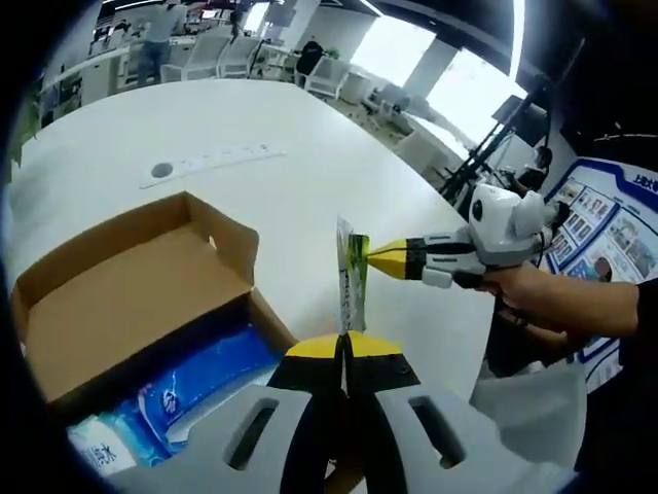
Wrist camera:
[INFO] the round white table seen at x=309, y=175 depth (from camera): 405 mm
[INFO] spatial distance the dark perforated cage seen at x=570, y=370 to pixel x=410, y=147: no dark perforated cage in this image
[INFO] pixel x=304, y=165 depth value: 422 mm
